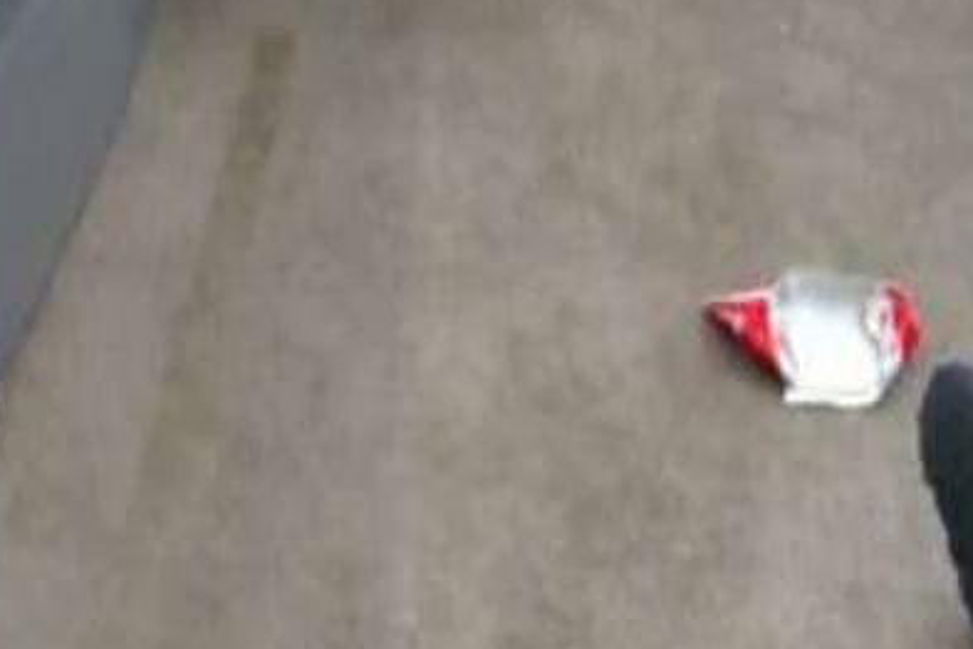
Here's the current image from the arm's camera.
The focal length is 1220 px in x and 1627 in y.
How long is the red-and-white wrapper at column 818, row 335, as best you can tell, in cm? Somewhere around 14.8 cm.
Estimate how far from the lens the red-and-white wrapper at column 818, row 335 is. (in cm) 94.6 cm.
